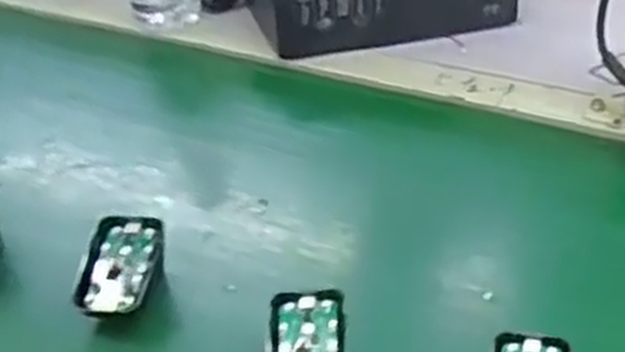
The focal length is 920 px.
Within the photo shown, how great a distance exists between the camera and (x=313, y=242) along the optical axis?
0.64 meters

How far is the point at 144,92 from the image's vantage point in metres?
0.89

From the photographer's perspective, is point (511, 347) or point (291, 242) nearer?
point (511, 347)

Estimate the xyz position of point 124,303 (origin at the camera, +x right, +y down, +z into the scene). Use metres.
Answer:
(-0.112, 0.077, 0.574)

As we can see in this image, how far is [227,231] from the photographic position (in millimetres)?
644

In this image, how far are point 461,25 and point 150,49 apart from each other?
0.29m

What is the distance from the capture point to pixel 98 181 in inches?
28.51

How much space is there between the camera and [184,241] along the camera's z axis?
636 mm

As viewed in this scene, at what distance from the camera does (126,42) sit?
912mm

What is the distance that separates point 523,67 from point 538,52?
0.04 m

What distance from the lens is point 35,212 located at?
669 millimetres

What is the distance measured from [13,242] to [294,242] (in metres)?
0.19

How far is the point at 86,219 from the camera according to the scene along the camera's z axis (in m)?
0.68

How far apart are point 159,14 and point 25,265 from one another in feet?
1.17

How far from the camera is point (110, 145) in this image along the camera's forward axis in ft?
2.78

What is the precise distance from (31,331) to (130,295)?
11.8cm

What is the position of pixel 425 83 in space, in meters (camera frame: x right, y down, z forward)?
(0.097, -0.080, 0.792)

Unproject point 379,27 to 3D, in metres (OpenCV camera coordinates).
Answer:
(0.063, -0.137, 0.854)

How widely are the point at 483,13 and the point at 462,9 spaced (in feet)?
0.07
